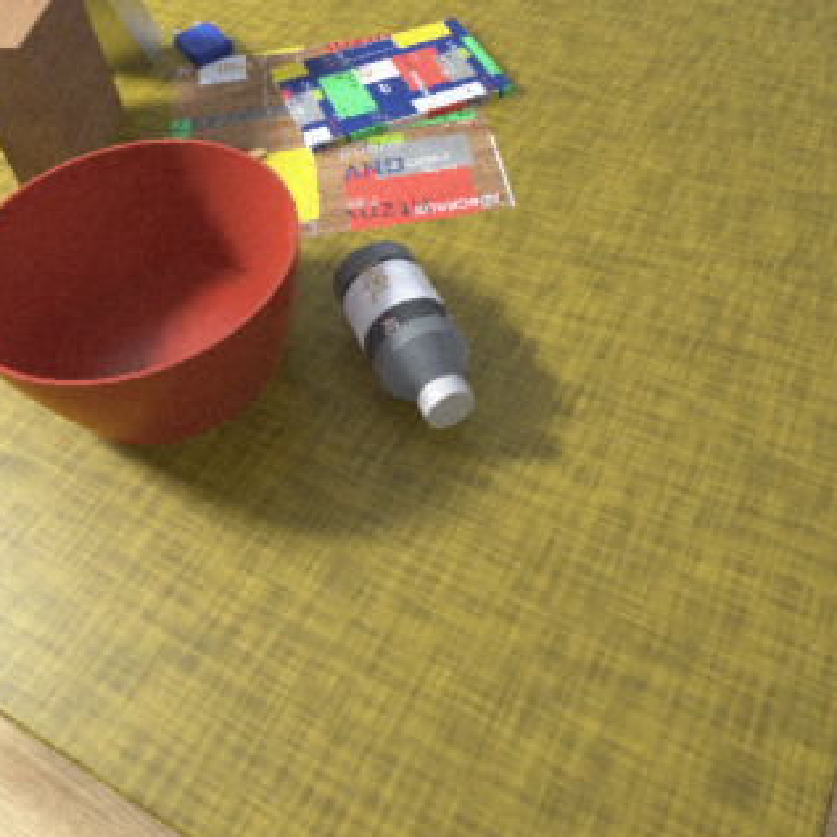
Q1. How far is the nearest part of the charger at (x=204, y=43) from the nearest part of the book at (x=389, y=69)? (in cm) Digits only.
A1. 5.8

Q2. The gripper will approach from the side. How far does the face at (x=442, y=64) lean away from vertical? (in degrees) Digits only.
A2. 90

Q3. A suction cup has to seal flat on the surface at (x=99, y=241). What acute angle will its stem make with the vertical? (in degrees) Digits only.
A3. 72

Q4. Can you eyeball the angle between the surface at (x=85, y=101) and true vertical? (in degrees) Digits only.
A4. 0

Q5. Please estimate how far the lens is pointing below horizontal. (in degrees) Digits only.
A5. 55

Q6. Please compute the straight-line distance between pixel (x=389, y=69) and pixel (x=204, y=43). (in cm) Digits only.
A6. 17.9

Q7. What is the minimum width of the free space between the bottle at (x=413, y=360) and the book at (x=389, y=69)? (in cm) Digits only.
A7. 17.7

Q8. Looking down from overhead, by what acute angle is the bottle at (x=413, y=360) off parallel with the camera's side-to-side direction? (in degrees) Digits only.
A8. 67

